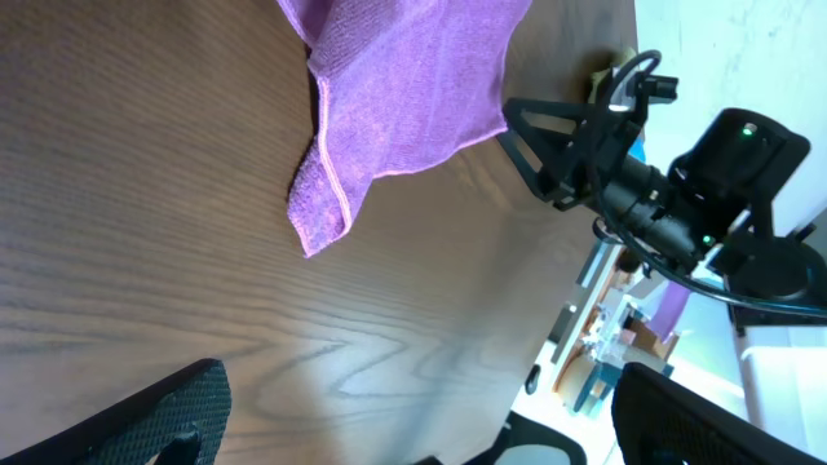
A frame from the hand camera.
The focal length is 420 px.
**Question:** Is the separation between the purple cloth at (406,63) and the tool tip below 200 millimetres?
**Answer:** no

